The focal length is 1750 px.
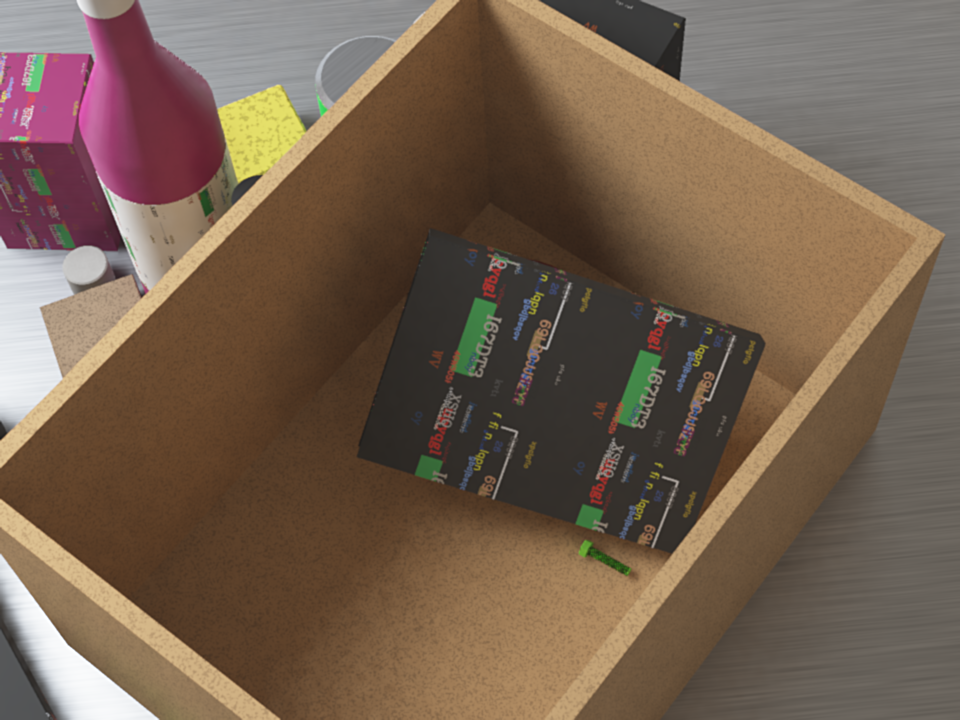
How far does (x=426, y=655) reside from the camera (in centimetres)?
100.8

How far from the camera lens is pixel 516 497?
1003mm

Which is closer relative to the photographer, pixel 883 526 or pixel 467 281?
pixel 467 281

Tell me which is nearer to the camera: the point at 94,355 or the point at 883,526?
the point at 94,355

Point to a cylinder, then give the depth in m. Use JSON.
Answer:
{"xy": [87, 269], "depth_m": 1.118}

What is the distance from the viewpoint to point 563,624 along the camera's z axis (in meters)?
1.013

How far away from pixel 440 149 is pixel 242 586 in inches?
11.20

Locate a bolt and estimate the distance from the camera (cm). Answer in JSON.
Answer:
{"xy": [603, 558], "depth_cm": 102.5}

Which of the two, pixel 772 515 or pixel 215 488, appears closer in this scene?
pixel 772 515

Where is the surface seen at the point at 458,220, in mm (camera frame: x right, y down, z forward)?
(-14, -90, 1128)

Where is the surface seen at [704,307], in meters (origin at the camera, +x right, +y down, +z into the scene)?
(0.137, -0.032, 1.072)

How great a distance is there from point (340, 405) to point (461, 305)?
15.2cm

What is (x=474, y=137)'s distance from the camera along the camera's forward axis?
1.077 metres

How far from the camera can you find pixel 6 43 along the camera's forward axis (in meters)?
1.240

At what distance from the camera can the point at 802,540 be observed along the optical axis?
1036 mm

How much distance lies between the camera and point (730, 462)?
105.8 centimetres

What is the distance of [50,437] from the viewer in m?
0.857

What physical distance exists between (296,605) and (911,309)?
0.390m

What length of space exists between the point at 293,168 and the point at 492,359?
159 mm
